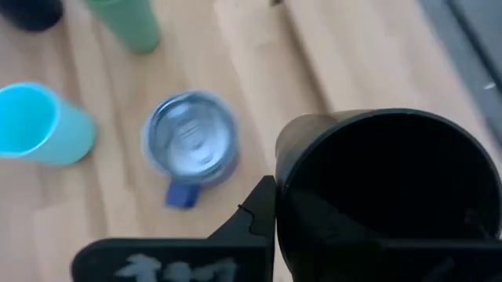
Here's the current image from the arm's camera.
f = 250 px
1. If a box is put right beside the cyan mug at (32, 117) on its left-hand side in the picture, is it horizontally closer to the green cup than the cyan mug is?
no
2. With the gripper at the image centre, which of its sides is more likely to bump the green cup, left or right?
left
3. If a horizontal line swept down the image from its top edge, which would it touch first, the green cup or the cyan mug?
the green cup
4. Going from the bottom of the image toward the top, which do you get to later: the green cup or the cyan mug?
the green cup
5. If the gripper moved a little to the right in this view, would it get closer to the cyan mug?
no
